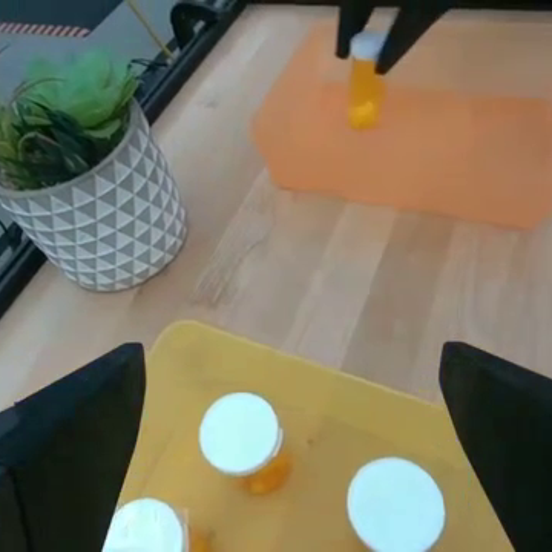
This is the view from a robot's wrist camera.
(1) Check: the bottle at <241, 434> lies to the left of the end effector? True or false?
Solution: True
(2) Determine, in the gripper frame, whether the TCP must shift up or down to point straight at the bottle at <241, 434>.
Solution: down
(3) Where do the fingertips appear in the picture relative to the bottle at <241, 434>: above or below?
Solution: Above
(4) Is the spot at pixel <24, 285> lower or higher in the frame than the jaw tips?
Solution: Higher
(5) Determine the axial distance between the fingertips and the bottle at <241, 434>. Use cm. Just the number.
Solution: 12.7
